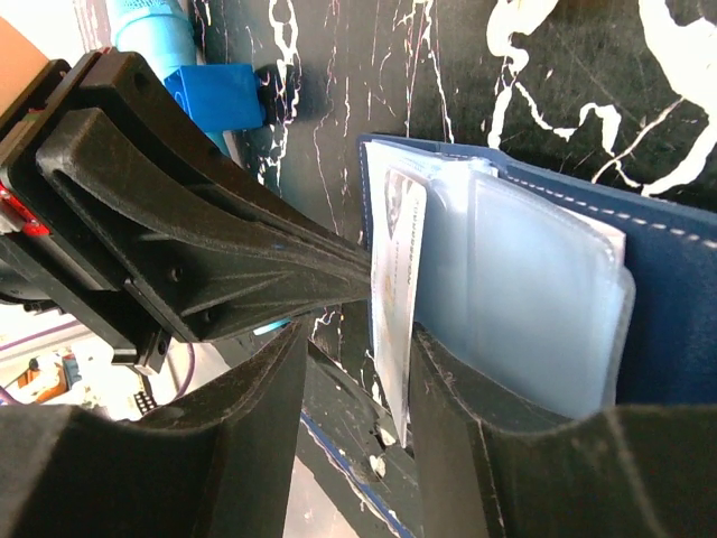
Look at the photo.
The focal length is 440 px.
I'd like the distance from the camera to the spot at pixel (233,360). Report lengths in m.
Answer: approx. 0.436 m
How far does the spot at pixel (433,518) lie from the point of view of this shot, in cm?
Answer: approx. 9.5 cm
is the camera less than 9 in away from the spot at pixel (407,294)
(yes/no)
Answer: yes
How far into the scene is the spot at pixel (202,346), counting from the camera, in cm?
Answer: approx. 53.9 cm
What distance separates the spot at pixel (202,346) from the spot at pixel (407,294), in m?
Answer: approx. 0.465 m
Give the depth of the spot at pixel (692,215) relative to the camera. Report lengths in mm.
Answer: approx. 95 mm
